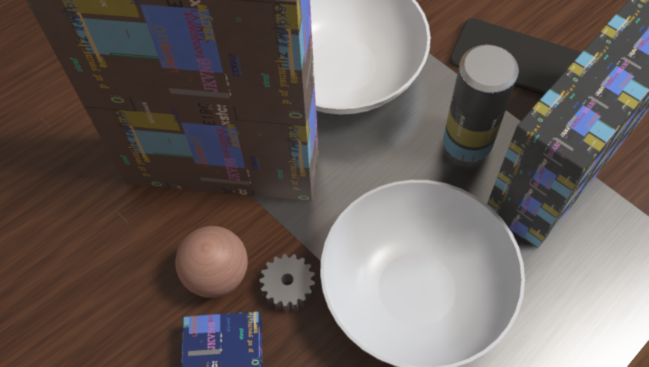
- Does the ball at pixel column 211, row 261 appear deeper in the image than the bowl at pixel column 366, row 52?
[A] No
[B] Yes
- [A] No
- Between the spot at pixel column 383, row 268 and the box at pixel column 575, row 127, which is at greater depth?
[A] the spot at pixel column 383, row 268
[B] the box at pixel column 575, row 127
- [A] the spot at pixel column 383, row 268
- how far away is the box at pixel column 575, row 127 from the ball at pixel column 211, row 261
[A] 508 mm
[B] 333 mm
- [B] 333 mm
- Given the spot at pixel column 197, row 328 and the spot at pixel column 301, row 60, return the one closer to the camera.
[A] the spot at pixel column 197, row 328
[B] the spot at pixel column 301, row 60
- [B] the spot at pixel column 301, row 60
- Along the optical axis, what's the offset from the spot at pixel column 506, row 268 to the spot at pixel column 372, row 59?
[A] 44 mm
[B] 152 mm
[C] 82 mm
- [B] 152 mm
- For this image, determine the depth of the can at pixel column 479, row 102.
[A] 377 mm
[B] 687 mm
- [B] 687 mm
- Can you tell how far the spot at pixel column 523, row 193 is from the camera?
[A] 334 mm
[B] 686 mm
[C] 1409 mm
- [B] 686 mm
